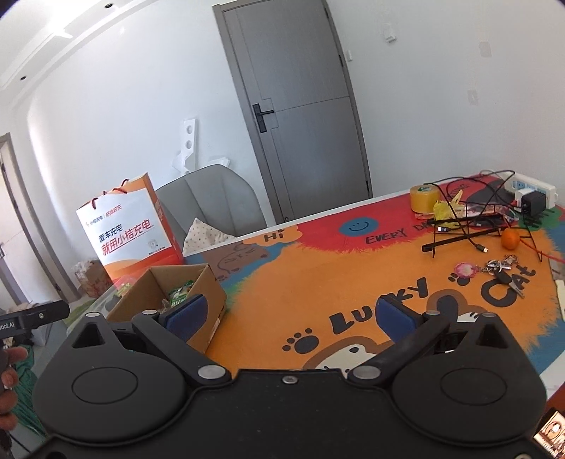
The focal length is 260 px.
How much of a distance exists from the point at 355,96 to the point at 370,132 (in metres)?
0.33

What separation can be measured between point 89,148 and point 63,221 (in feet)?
2.89

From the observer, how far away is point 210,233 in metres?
1.07

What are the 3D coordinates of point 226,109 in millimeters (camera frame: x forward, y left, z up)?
(1814, 487, 933)

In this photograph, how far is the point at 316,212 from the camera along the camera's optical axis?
7.368 ft

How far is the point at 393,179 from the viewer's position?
167.2 centimetres

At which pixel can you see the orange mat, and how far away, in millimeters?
[335,275], 475 millimeters

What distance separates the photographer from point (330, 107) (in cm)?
188.5

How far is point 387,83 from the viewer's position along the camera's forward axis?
49.36 inches

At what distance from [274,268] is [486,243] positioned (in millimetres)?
446

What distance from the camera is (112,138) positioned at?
1.75m

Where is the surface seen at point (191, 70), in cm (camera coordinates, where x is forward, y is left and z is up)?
(164.0, 75.5, 123.8)

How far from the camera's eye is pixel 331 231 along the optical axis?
0.62 meters

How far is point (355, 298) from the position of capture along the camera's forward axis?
1.345ft

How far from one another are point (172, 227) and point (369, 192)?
5.644 ft

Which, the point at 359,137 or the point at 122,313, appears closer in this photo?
the point at 122,313

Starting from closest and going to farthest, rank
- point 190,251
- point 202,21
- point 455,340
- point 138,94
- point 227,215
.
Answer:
point 455,340 < point 190,251 < point 227,215 < point 202,21 < point 138,94

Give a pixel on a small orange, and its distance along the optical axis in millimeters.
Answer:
(511, 238), 362 millimeters

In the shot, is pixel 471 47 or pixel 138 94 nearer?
pixel 471 47
